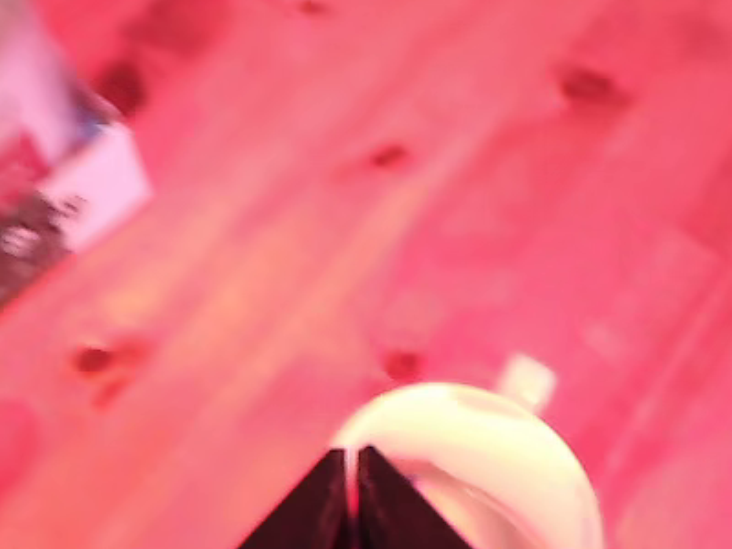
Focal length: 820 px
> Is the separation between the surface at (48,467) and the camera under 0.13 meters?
No
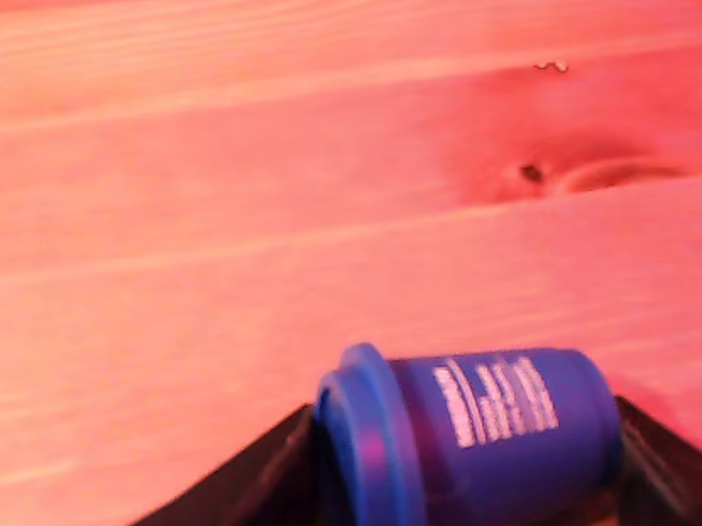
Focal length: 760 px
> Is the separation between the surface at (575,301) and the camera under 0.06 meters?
No
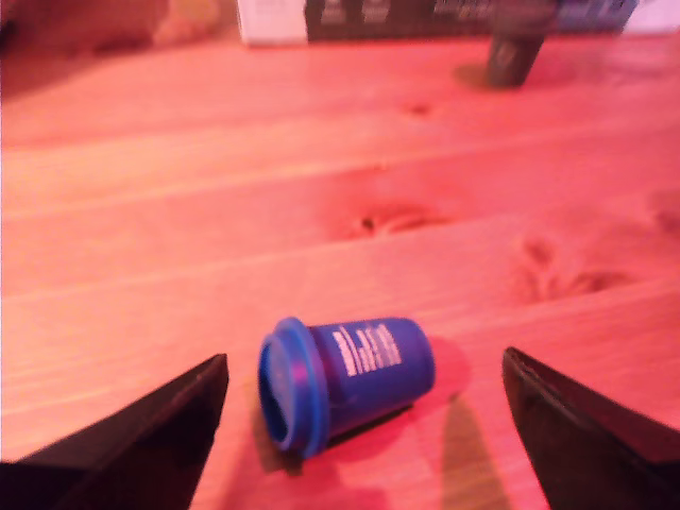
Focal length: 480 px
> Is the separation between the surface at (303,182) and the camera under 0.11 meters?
No
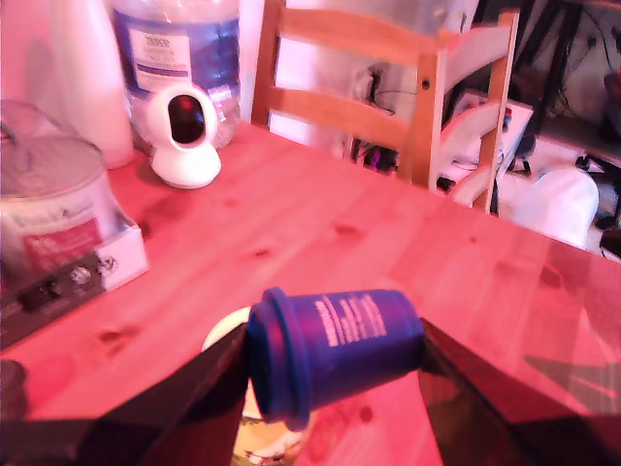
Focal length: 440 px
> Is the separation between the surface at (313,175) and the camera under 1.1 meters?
Yes
